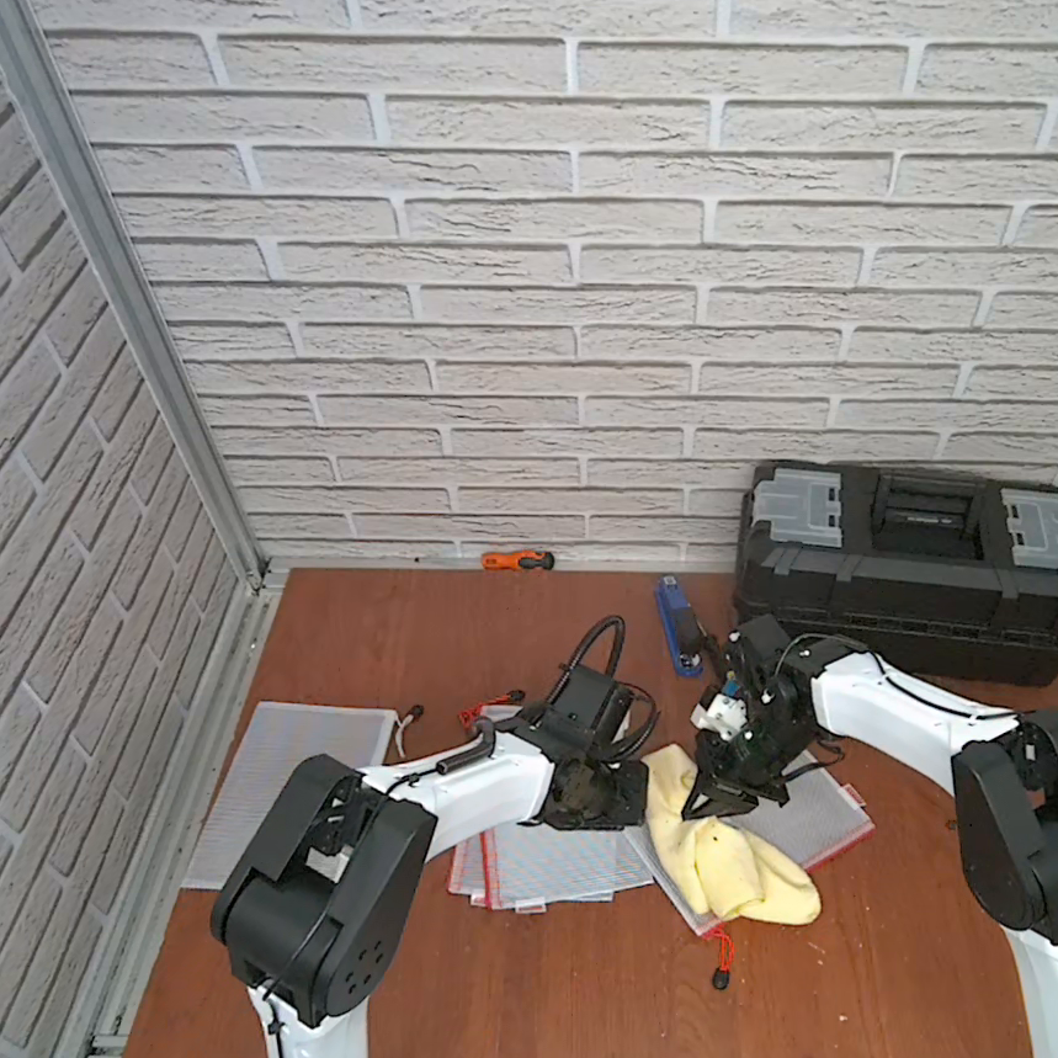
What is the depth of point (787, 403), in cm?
107.2
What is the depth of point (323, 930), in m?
0.501
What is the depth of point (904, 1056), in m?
0.840
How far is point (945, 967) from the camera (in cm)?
89.3
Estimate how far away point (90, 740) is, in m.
0.904
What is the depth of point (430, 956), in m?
0.888
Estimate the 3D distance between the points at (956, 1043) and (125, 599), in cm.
96.4
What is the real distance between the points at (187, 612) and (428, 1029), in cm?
60.5
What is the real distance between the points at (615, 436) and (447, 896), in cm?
58.2
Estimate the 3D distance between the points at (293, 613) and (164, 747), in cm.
23.3
